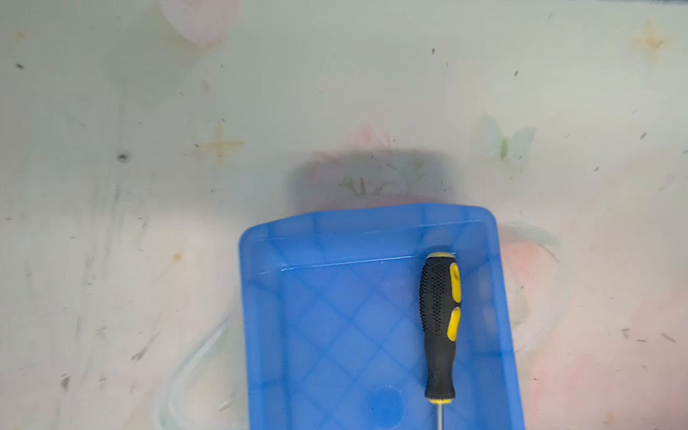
blue bin pixel: x=344, y=335
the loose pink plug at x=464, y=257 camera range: No loose pink plug visible
screwdriver position in the image: x=440, y=323
estimated depth of the spot at x=409, y=98: 29.3 centimetres
